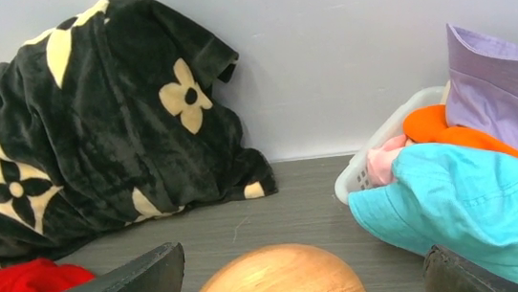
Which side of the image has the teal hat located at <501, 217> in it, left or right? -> right
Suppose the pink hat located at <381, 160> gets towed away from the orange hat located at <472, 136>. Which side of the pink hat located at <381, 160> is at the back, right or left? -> right
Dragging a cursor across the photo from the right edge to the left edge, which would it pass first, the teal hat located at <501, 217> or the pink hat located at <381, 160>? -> the teal hat
